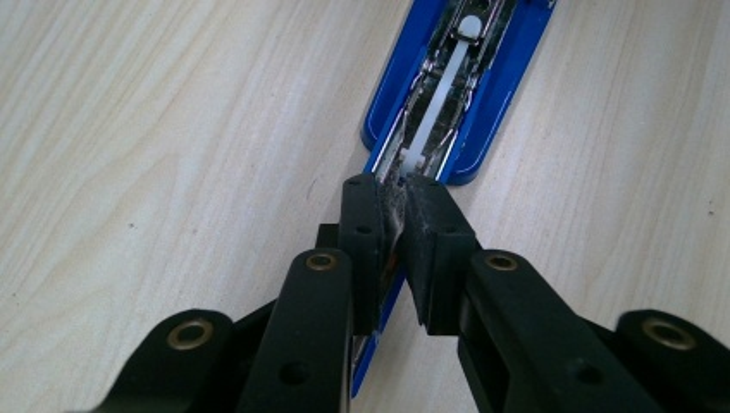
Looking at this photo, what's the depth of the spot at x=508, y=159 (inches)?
6.0 inches.
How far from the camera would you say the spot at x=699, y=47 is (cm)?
16.5 centimetres.
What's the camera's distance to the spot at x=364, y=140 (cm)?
14.9 centimetres.
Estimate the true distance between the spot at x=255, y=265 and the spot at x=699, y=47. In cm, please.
21.4 centimetres.
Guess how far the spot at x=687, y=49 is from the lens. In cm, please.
16.5 centimetres.
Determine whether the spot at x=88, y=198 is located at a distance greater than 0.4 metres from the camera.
No.
